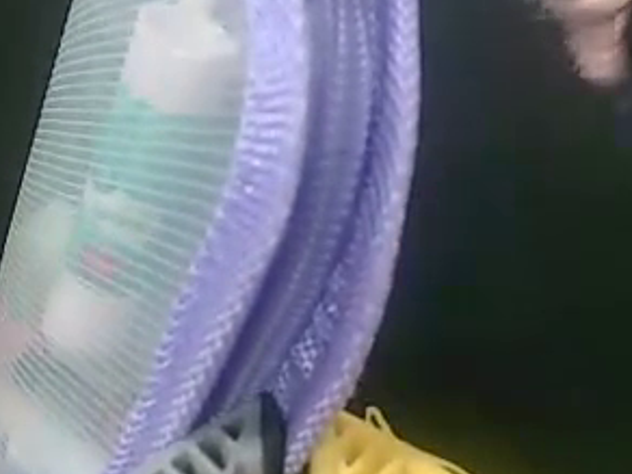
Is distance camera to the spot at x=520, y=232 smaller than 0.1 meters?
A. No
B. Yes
A
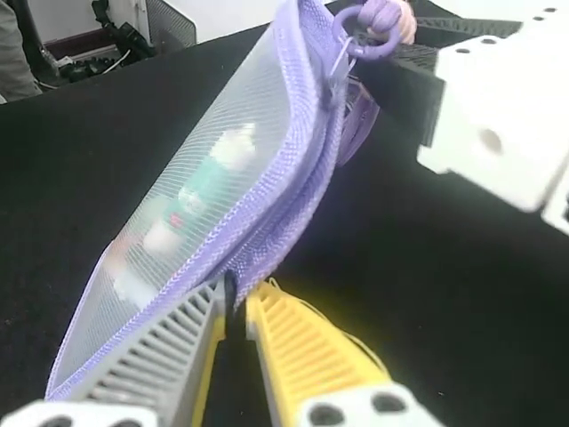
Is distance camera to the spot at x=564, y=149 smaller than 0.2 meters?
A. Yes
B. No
A
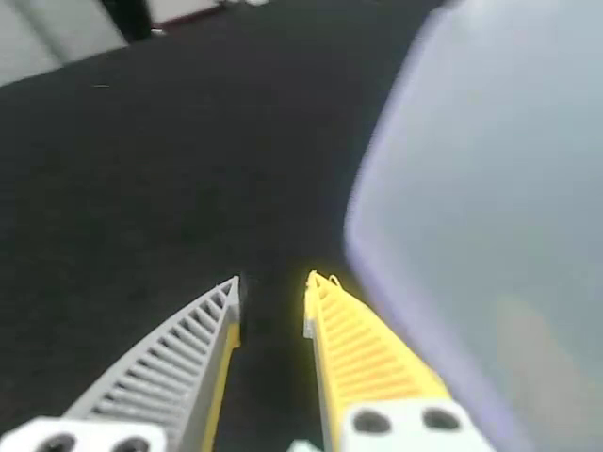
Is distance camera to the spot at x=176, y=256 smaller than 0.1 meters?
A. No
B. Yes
A
